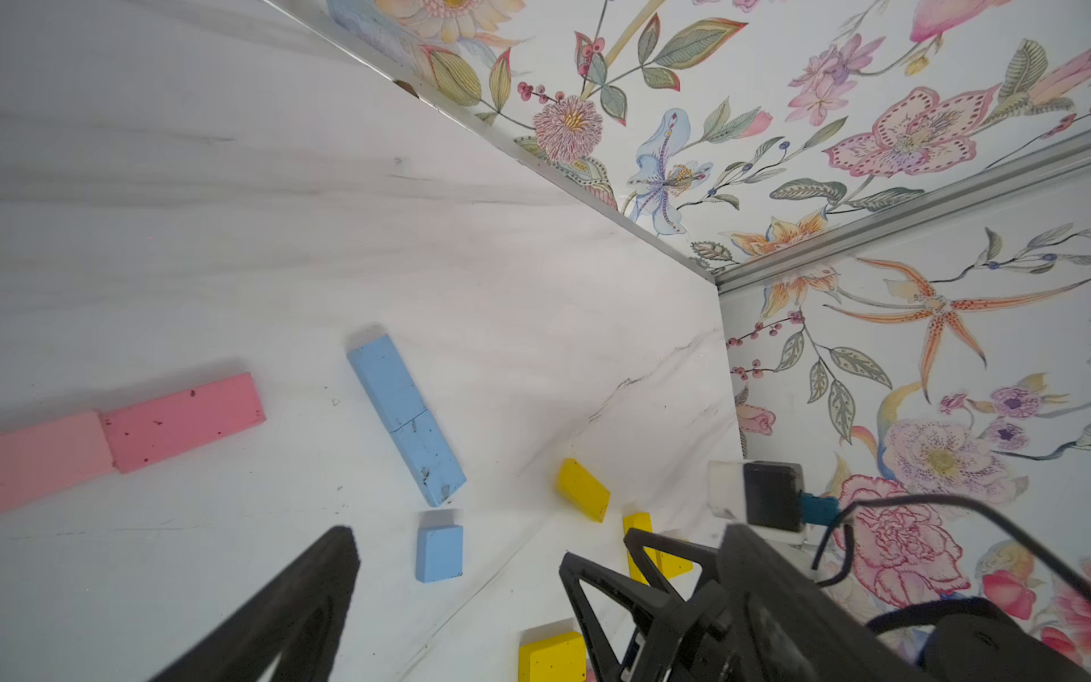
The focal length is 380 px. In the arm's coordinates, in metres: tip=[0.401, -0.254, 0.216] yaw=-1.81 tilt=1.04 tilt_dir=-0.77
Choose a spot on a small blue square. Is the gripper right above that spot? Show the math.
Small blue square: pixel (439, 553)
Going straight down, the gripper lands at: (326, 514)
Error right in the picture ≈ 0.072 m
Error up in the picture ≈ -0.025 m
Picture right, in the arm's axes = (cos(yaw), sin(yaw)) = (cos(-1.81), sin(-1.81)) = (-0.237, -0.972)
Picture up, in the arm's axes = (-sin(yaw), cos(yaw)) = (0.972, -0.237)
Move = error right * picture right + error up * picture up = 0.072 * (-0.237, -0.972) + (-0.025) * (0.972, -0.237) = (-0.041, -0.064) m
Goal = tip + move = (0.401, -0.254) + (-0.041, -0.064) = (0.360, -0.318) m
Distance to move = sqrt((-0.041)^2 + (-0.064)^2) = 0.076 m
Lined up (within 0.02 m)? 0.076 >= 0.02, so no
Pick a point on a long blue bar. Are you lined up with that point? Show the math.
Long blue bar: pixel (407, 419)
Going straight down, the gripper lands at: (326, 514)
Error right in the picture ≈ 0.037 m
Error up in the picture ≈ 0.058 m
Picture right, in the arm's axes = (cos(yaw), sin(yaw)) = (cos(-1.81), sin(-1.81)) = (-0.237, -0.972)
Picture up, in the arm's axes = (-sin(yaw), cos(yaw)) = (0.972, -0.237)
Move = error right * picture right + error up * picture up = 0.037 * (-0.237, -0.972) + 0.058 * (0.972, -0.237) = (0.048, -0.050) m
Goal = tip + move = (0.401, -0.254) + (0.048, -0.050) = (0.449, -0.304) m
Distance to move = sqrt(0.048^2 + (-0.050)^2) = 0.069 m
Lined up (within 0.02 m)? 0.069 >= 0.02, so no
